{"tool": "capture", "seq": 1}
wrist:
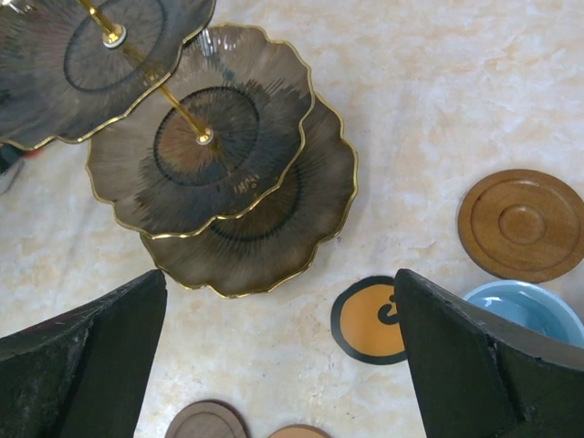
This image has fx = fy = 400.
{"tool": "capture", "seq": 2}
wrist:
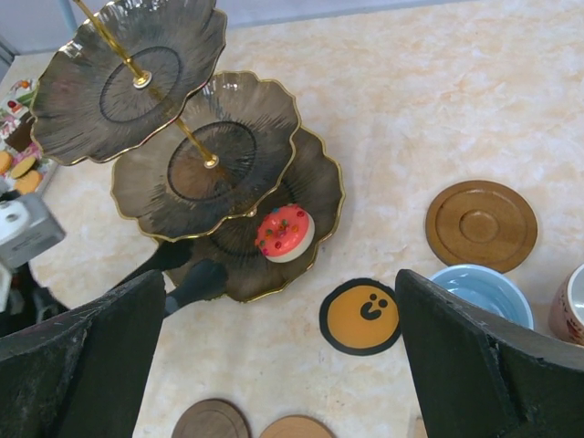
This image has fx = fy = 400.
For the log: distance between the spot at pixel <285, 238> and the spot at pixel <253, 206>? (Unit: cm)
~10.0 cm
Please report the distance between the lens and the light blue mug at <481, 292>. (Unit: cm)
~36.2 cm
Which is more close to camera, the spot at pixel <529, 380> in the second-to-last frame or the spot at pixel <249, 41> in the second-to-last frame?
The spot at pixel <529, 380> in the second-to-last frame
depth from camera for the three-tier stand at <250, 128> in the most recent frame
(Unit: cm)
~40.3 cm
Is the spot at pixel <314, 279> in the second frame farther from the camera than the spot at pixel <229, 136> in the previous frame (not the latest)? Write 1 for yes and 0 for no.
1
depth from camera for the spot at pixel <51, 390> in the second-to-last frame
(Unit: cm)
~7.4 cm
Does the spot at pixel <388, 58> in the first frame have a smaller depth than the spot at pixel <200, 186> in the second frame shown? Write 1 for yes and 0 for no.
0
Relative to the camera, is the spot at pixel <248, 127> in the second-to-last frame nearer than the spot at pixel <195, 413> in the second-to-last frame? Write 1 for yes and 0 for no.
1
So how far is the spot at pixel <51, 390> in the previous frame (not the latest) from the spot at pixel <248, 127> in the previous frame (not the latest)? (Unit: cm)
~27.5 cm
